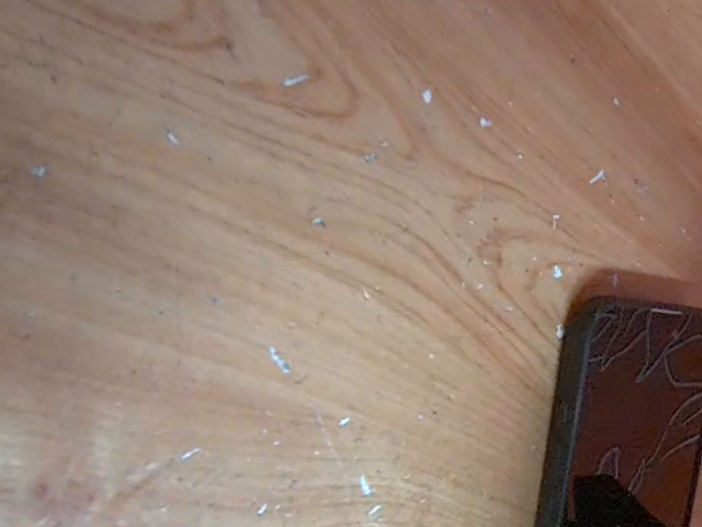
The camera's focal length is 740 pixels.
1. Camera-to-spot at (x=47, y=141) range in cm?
It's 16.0cm away.
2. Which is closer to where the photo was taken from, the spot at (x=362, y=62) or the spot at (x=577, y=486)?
The spot at (x=362, y=62), by the look of it.
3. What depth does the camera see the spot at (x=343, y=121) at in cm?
Looks like 18.4cm.
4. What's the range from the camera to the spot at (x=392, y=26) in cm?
Depth: 18.8cm.
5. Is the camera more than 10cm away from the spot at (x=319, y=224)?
yes
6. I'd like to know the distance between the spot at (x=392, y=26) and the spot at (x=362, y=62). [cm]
Roughly 1.2cm.
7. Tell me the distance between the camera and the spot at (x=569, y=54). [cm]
The depth is 21.4cm.
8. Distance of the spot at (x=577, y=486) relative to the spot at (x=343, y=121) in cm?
I'd say 12.5cm.
